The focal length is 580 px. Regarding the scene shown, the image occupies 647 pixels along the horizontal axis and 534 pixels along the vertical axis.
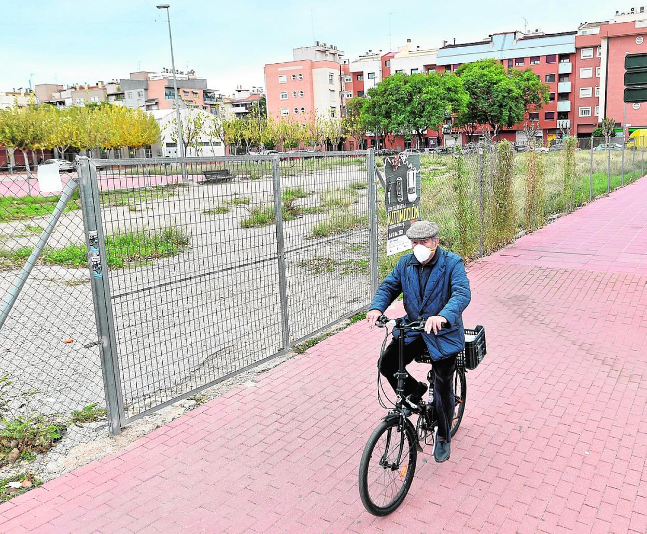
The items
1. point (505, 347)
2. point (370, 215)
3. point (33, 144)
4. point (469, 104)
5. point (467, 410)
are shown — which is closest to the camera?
point (467, 410)

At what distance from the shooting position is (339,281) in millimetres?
8836

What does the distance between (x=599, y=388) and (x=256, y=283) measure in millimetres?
5915

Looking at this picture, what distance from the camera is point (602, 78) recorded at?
243 ft

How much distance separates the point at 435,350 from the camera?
3.64 m

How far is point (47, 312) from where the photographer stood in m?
8.98

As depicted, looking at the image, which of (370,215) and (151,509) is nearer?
(151,509)

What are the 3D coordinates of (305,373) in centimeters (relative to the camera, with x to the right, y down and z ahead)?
(-18, 109, 589)

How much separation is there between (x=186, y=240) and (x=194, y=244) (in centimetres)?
51

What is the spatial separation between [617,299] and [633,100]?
3.06 m

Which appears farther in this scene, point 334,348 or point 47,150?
point 47,150

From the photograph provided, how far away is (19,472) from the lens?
162 inches

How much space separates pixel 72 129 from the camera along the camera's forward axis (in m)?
47.9

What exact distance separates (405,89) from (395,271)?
6396 centimetres

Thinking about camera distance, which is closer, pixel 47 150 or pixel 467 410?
pixel 467 410

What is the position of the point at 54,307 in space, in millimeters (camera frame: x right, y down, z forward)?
(-4278, 648, 9195)

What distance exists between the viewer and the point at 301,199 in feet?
21.5

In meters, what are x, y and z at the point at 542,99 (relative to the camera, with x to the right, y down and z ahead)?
(27.62, -21.15, 72.88)

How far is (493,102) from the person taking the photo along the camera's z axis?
2694 inches

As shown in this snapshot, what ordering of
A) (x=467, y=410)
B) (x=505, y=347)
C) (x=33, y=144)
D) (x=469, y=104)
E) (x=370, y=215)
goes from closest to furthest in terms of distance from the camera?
(x=467, y=410) → (x=505, y=347) → (x=370, y=215) → (x=33, y=144) → (x=469, y=104)

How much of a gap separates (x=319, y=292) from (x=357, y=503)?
14.4 feet

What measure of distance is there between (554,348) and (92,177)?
509 centimetres

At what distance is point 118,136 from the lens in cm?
5109
